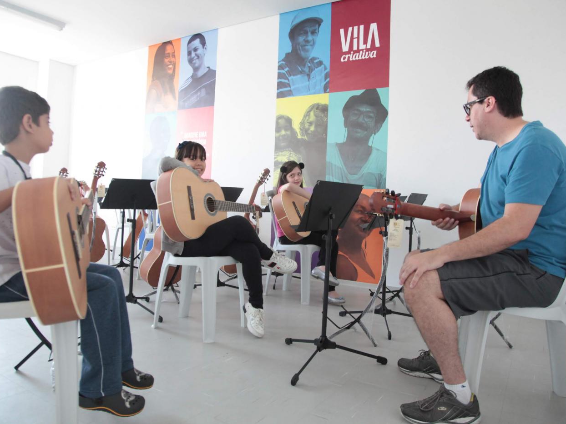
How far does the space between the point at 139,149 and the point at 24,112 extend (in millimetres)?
4800

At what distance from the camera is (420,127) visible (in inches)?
150

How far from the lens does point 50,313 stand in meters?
1.00

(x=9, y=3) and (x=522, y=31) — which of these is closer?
(x=522, y=31)

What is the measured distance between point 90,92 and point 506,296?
23.7 feet

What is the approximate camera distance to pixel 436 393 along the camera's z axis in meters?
1.45

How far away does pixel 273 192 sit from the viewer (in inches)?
137

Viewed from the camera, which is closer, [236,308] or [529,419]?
[529,419]

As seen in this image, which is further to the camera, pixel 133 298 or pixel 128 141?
pixel 128 141

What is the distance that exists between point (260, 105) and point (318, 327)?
312cm

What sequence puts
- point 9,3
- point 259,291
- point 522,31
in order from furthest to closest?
1. point 9,3
2. point 522,31
3. point 259,291

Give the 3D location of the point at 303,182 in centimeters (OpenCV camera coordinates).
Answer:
(23, -33, 437)

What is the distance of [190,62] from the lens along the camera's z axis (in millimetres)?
5443

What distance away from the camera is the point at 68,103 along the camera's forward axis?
7.00 meters

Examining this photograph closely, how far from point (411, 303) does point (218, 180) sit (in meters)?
3.99

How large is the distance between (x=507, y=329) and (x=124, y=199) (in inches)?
111

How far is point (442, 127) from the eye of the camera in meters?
3.70

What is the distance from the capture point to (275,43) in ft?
15.5

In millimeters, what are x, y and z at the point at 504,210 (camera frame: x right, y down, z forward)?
(822, -5, 1438)

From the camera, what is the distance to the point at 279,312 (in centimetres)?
289

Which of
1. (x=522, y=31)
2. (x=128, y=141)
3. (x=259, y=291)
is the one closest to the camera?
(x=259, y=291)

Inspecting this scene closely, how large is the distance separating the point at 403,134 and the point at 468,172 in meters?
0.73

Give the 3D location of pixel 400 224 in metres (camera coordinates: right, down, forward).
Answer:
(0.50, 0.05, 1.64)
